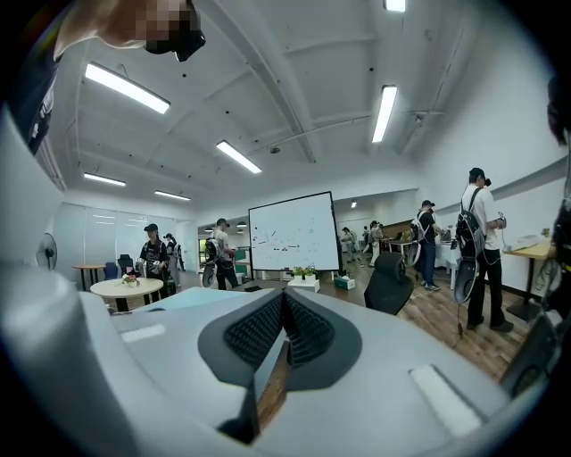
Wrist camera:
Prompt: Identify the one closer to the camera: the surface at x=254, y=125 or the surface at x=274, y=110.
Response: The surface at x=274, y=110

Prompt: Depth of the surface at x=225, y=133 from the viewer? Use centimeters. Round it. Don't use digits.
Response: Two hundred sixty-eight centimetres

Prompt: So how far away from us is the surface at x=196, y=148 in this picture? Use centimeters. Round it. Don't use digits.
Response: Two hundred ninety-eight centimetres

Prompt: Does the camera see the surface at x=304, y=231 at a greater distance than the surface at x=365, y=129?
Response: No

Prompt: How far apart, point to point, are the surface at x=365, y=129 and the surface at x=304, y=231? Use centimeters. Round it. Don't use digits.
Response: Three hundred one centimetres

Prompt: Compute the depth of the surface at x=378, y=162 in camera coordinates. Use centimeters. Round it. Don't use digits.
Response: Three hundred fourteen centimetres

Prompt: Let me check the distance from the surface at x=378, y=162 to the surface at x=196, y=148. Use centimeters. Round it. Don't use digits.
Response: Five hundred one centimetres

